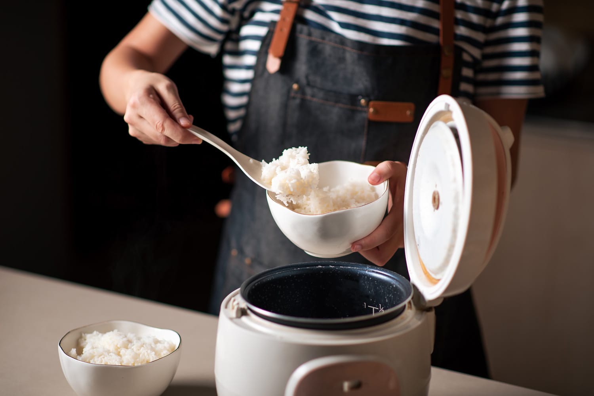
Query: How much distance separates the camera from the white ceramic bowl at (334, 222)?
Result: Approximately 0.866 m
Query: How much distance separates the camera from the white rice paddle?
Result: Approximately 0.962 m
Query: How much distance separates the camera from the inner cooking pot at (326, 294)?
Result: Approximately 0.870 m
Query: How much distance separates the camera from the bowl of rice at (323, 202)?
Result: Approximately 0.904 m
